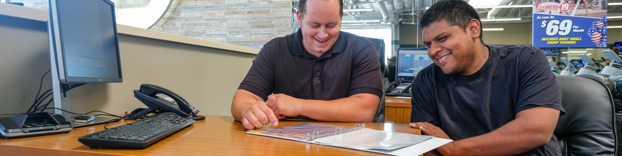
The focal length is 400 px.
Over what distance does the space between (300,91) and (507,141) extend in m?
0.74

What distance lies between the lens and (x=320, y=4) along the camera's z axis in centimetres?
146

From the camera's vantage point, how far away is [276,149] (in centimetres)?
78

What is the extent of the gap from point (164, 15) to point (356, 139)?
16.5ft

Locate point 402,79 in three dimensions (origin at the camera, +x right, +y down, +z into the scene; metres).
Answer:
(0.80, 0.02, 3.50)

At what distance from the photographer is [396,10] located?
10.1 m

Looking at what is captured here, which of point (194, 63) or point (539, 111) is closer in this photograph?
point (539, 111)

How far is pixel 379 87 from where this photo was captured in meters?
1.46

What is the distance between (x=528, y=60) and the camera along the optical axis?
136cm

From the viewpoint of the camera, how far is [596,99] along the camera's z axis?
1294 millimetres

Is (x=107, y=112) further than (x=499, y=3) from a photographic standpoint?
No

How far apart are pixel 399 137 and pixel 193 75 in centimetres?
164

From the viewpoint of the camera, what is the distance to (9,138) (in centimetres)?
87

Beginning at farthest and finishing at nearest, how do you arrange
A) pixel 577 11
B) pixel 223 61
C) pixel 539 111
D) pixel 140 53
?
pixel 577 11 → pixel 223 61 → pixel 140 53 → pixel 539 111

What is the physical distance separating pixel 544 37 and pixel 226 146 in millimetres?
4951

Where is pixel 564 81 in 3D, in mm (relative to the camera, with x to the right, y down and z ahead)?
(870, 12, 1381)

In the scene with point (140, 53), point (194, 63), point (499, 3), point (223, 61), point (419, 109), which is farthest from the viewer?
point (499, 3)

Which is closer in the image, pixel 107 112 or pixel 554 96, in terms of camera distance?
pixel 554 96

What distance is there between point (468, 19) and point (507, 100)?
0.32 m

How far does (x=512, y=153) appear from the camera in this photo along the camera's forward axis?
1229 mm

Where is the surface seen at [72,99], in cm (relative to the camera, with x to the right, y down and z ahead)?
(-83, 7, 139)

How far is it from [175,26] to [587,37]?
5097 mm

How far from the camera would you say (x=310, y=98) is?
5.15ft
